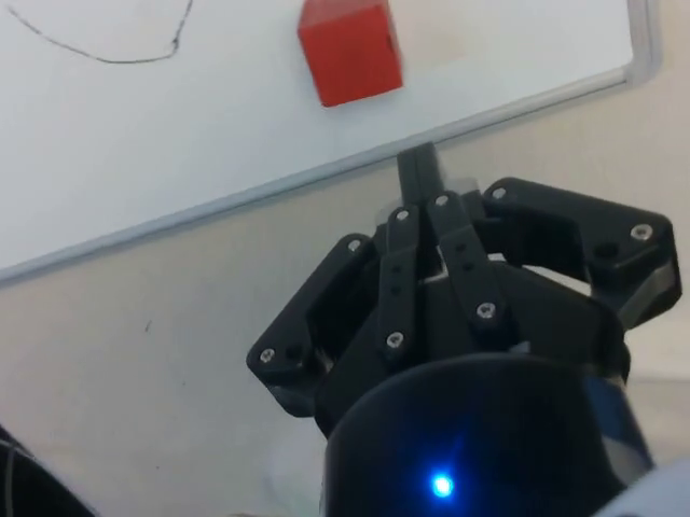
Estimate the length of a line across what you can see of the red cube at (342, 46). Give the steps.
Real size ≈ 5.0 cm
Edge pixels: (306, 56), (395, 34)
Size in pixels = √((395 - 306)² + (56 - 34)²) = 92 px
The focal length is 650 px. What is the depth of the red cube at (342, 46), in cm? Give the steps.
Depth = focal length · real size / size in pixels = 650 · 5.0 / 92 = 35.3 cm
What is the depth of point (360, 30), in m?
0.353
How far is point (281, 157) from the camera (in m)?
0.466
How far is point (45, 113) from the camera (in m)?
0.452
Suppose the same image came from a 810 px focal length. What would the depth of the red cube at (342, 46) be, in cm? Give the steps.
Depth = focal length · real size / size in pixels = 810 · 5.0 / 92 = 44.0 cm
